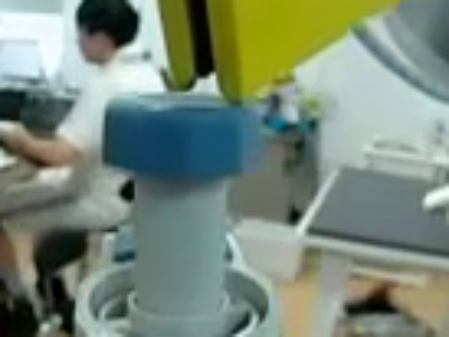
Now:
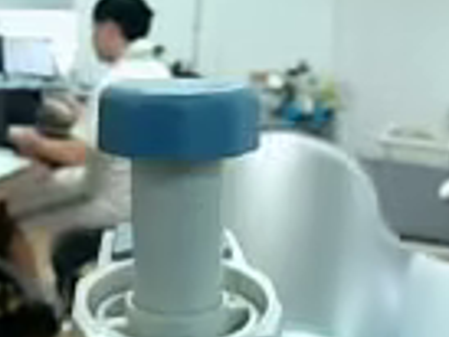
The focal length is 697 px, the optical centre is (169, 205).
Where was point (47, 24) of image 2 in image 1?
[35, 26]
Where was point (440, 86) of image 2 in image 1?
[424, 100]
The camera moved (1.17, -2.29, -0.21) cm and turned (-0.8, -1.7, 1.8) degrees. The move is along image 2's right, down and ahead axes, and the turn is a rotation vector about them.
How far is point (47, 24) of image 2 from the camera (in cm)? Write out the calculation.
Match in image 1: (35, 26)
Lens distortion: too large to triangulate
Estimated depth ≈ 579.5 cm
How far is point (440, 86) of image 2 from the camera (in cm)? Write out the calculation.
Match in image 1: (424, 100)
Lens distortion: too large to triangulate
Estimated depth ≈ 484.3 cm
